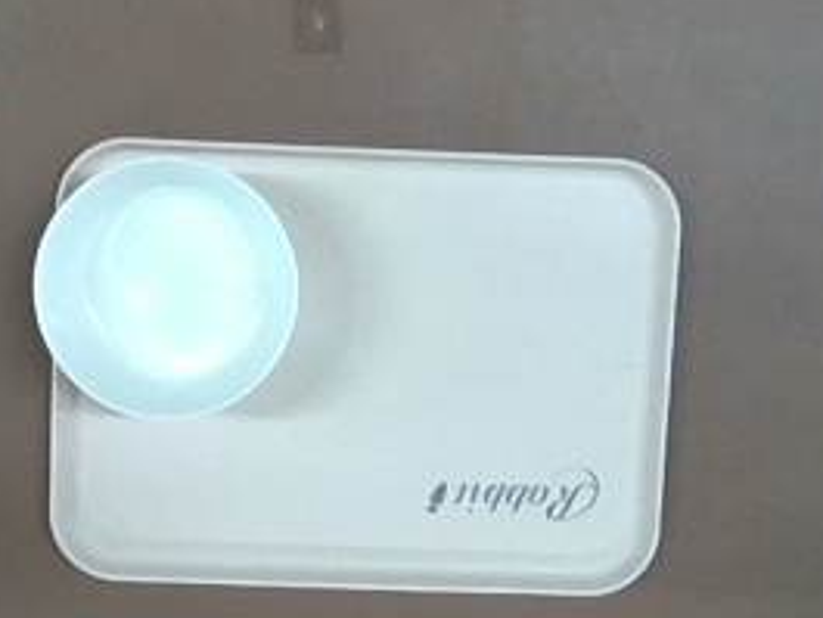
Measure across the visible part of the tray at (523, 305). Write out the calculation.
Actual size: about 21.9 cm
Edges: (356, 588), (371, 154)
Size in pixels = sqrt((371 - 356)^2 + (588 - 154)^2) = 434 px
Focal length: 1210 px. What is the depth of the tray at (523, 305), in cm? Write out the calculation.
Depth = focal length * actual size / size in pixels = 1210 * 21.9 / 434 = 61.1 cm
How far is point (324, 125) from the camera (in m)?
0.59
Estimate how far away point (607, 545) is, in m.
0.61
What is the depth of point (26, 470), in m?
0.60
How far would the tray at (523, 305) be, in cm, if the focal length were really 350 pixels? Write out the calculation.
Depth = focal length * actual size / size in pixels = 350 * 21.9 / 434 = 17.7 cm
